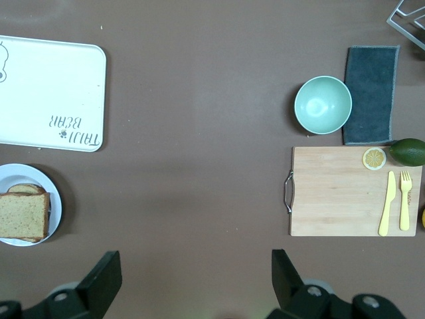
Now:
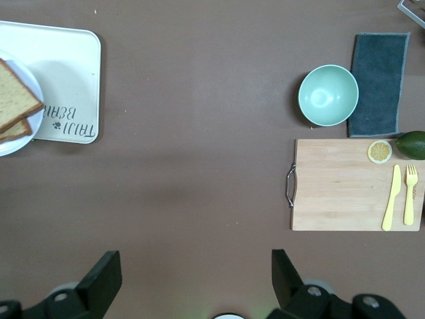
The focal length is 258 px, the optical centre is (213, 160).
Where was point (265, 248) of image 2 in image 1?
[265, 254]
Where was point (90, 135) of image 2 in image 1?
[95, 143]
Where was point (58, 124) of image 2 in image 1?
[64, 133]
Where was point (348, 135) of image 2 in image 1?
[343, 143]
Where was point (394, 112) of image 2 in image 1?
[387, 121]
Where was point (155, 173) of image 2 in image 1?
[156, 180]
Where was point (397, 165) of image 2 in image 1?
[391, 172]
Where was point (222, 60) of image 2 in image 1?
[221, 72]
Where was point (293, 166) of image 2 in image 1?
[291, 173]
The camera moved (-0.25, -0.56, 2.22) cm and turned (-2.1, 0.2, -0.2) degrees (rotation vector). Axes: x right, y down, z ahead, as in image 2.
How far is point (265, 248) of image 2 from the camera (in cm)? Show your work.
Match in image 1: (265, 254)
Lens distortion: small
Without the rotation = (265, 254) rotated by (2.1, -0.2, 0.2) degrees = (263, 244)
Shift in y = 244 − 248 = -4 px, too small to triangulate
Depth ≈ 68.0 cm
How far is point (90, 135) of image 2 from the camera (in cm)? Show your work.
Match in image 1: (95, 143)
Lens distortion: small
Without the rotation = (95, 143) rotated by (2.1, -0.2, 0.2) degrees = (94, 133)
Shift in x = 94 − 90 = 4 px, too small to triangulate
Depth ≈ 63.3 cm
